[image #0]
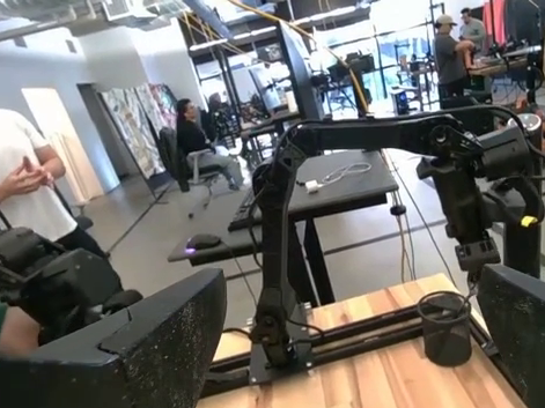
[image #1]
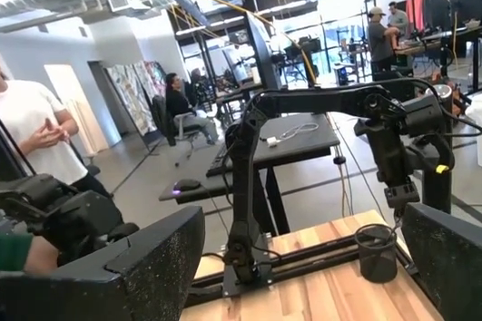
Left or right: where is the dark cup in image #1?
right
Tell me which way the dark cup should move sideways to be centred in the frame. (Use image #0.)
left
